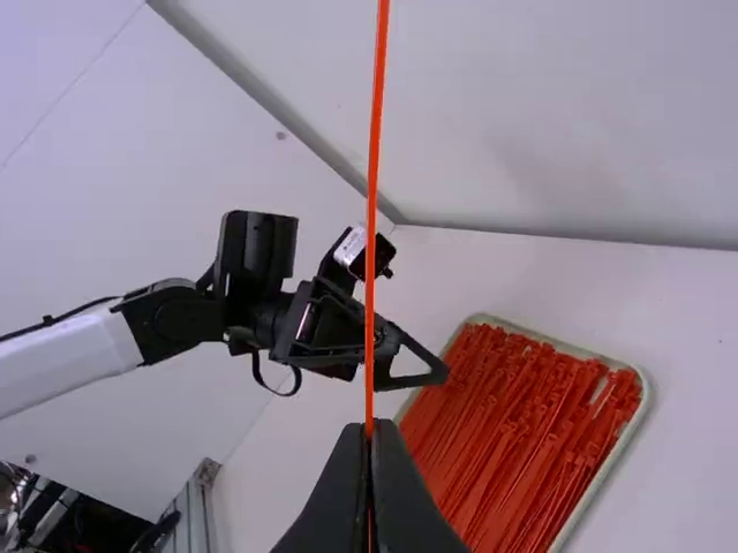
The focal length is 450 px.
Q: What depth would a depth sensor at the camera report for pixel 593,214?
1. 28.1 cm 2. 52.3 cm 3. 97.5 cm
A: 2
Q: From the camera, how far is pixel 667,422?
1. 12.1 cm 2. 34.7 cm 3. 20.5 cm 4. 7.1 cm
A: 2
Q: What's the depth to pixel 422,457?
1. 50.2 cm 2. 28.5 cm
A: 1
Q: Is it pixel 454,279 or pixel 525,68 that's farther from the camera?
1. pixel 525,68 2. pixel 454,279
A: 2
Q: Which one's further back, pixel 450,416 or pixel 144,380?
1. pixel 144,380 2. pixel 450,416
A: 1
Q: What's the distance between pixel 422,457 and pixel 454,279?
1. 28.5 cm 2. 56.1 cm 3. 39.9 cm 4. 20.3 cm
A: 1
